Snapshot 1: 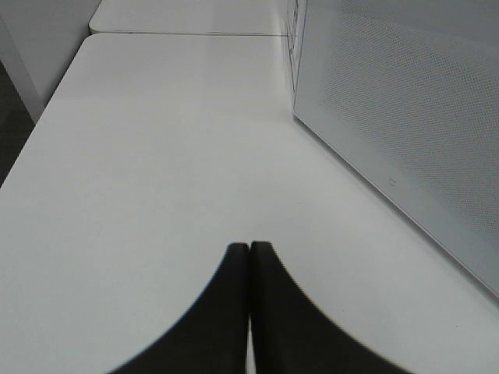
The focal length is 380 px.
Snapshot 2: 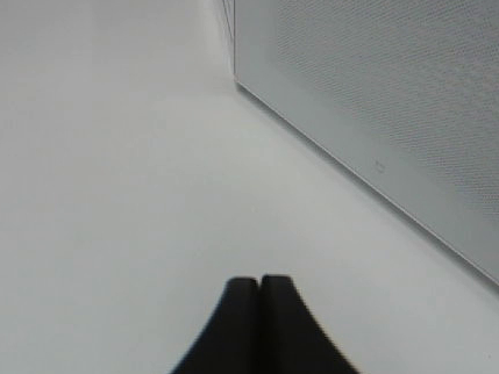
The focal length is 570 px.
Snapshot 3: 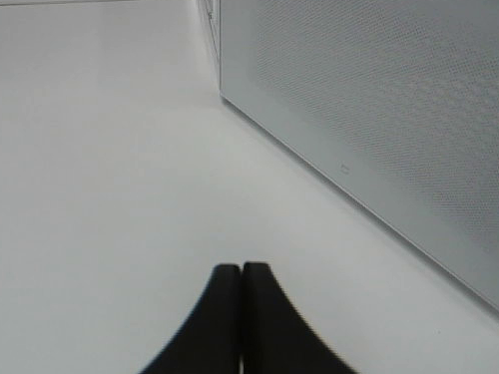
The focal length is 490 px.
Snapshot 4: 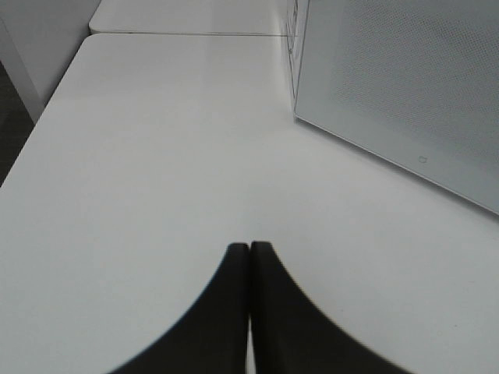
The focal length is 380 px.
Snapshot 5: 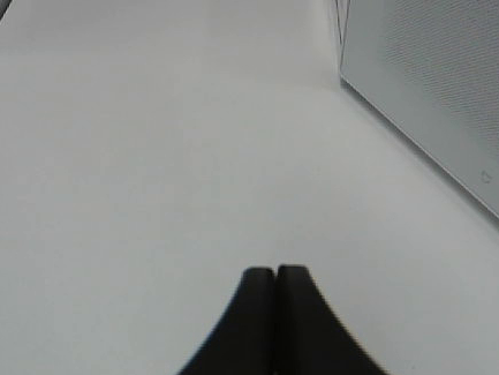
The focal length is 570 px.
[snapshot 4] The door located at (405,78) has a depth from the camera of 0.38 meters.
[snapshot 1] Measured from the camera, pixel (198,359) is 0.06 meters away.
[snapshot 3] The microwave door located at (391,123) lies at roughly 0.37 meters from the camera.
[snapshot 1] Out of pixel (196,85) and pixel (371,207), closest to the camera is pixel (371,207).
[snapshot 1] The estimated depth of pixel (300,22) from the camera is 0.47 meters.
